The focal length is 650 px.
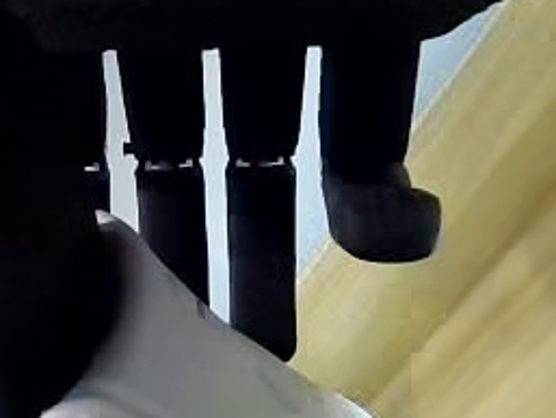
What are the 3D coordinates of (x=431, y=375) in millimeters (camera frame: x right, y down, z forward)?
(73, 81, 326)

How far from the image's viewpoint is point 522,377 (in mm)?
278

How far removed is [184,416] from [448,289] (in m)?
0.256

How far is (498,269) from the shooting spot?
306 millimetres

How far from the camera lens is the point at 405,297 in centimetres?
31.7

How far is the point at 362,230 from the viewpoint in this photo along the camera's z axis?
0.383ft

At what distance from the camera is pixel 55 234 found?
0.070 metres

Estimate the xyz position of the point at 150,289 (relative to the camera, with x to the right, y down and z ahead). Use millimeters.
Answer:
(-16, 10, 78)

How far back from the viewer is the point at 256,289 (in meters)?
0.128

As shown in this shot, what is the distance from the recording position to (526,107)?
281 millimetres

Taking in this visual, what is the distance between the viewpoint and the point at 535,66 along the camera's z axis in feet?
0.906

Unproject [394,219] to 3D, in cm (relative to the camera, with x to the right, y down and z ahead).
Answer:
(2.0, 0.2, 11.8)

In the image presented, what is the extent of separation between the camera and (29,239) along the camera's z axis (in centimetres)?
6.7
